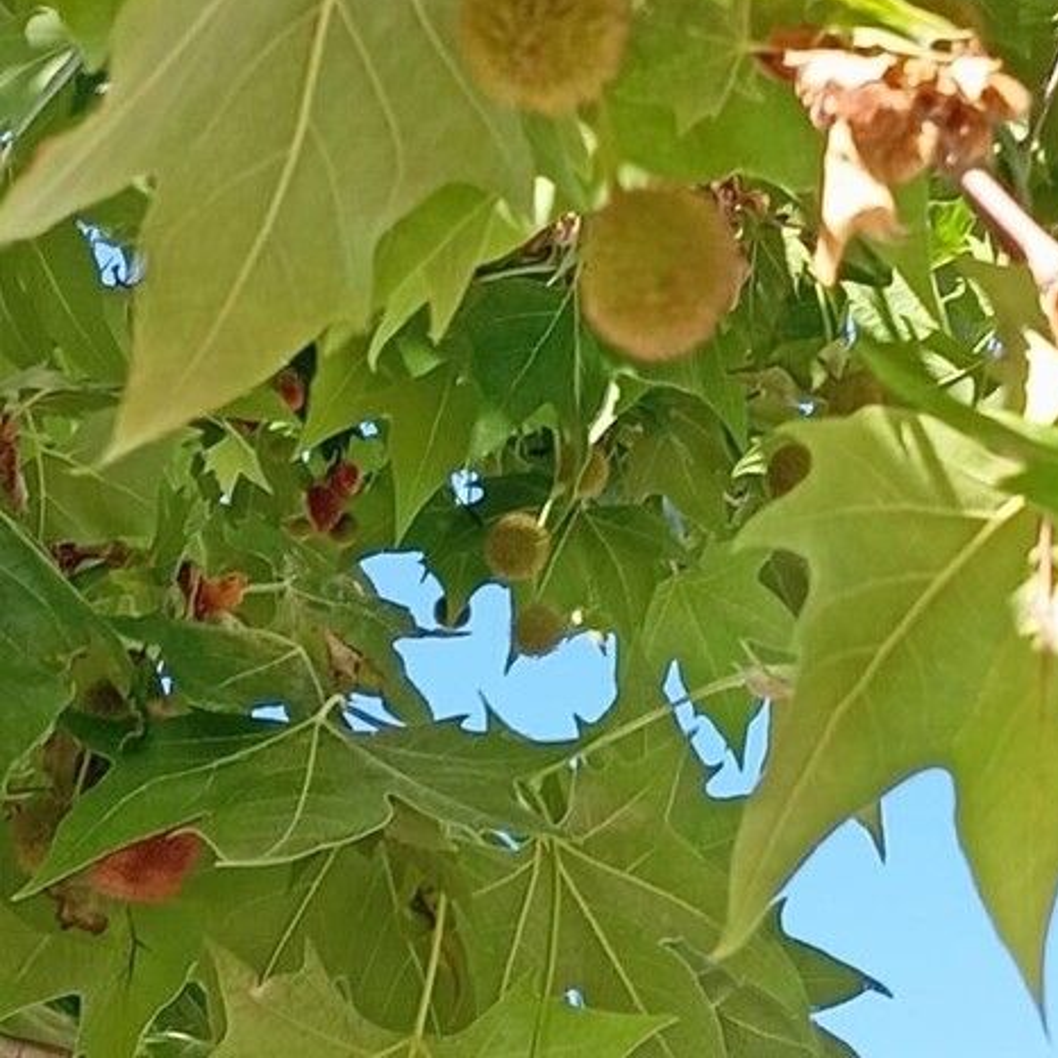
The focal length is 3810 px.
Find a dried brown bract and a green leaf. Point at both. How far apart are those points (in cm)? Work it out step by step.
Dried brown bract: pixel (893, 128), depth ≈ 59.8 cm
Green leaf: pixel (925, 673), depth ≈ 63.7 cm
Offset in the image plane ≈ 8.9 cm
Depth offset = 63.7 − 59.8 = 3.9 cm
Distance = √(offset in the image plane² + depth offset²) = √(8.9² + 3.9²) = 9.7 cm
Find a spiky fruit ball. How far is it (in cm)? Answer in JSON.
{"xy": [543, 23], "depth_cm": 62.1}
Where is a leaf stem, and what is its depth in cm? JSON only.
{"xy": [641, 723], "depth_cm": 91.0}
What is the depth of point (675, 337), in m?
0.684
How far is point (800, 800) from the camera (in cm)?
61.6
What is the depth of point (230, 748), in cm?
91.4
